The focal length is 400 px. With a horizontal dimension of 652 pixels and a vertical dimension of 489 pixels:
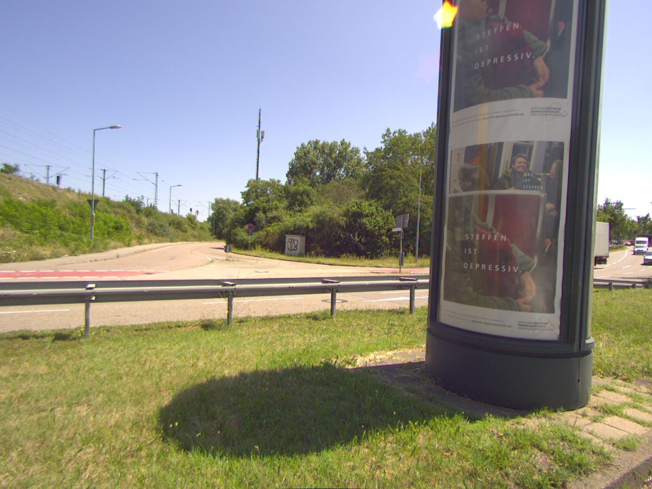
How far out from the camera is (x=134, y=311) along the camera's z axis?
8.84 meters

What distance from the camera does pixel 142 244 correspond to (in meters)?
39.9

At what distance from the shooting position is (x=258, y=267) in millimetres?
23791

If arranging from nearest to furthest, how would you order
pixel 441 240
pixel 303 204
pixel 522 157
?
pixel 522 157 < pixel 441 240 < pixel 303 204

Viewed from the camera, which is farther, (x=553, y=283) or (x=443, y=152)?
(x=443, y=152)

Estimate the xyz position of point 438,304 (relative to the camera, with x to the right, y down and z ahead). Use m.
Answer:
(1.10, 0.56, 3.92)

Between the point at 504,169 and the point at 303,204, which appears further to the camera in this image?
the point at 303,204

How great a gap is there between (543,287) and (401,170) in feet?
135

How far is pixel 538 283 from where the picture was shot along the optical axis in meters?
3.36

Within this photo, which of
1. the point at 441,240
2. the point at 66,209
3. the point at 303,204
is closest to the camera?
the point at 441,240

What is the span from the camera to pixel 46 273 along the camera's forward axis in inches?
653

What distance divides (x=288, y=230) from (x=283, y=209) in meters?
5.87

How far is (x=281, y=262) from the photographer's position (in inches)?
1140

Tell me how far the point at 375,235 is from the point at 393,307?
29.4 meters

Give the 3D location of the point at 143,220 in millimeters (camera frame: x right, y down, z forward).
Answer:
(-27623, -3496, 60738)

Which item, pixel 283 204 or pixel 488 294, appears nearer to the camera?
pixel 488 294

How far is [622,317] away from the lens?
866cm

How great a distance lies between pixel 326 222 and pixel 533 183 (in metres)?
35.4

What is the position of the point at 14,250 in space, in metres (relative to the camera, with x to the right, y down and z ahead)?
(-16.38, 0.32, 21.17)

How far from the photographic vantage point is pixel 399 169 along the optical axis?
41.8m

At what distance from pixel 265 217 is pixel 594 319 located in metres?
42.7

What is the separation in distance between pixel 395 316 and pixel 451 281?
400 centimetres

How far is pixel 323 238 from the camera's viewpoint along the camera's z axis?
38.9 meters
